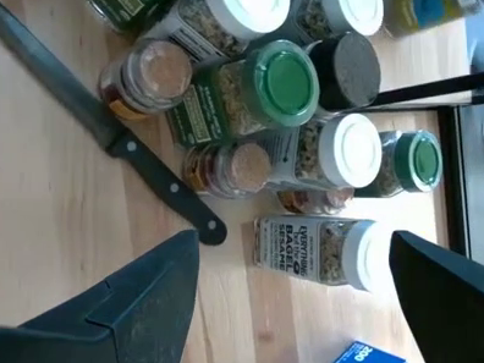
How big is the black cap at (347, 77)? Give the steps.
Physical size ≈ 4.1 cm
Opposite edges: (339, 36), (353, 108)
Size in the image = √((353 - 339)² + (108 - 36)²) = 73 px
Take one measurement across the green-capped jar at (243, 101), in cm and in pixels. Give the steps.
Physical size ≈ 3.9 cm
Opposite edges: (235, 61), (250, 133)
Size in the image = √((250 - 235)² + (133 - 61)²) = 74 px
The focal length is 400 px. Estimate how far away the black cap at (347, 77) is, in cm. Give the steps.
Distance = focal length · physical size / size in the image = 400 · 4.1 / 73 = 22.5 cm
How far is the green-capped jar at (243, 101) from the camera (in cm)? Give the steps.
Distance = focal length · physical size / size in the image = 400 · 3.9 / 74 = 21.1 cm
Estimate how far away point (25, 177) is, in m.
0.223
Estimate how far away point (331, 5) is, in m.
0.234
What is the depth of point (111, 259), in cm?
25.1
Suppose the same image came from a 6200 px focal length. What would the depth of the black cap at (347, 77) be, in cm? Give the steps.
Distance = focal length · physical size / size in the image = 6200 · 4.1 / 73 = 348.2 cm
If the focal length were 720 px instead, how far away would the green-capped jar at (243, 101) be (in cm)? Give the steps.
Distance = focal length · physical size / size in the image = 720 · 3.9 / 74 = 37.9 cm
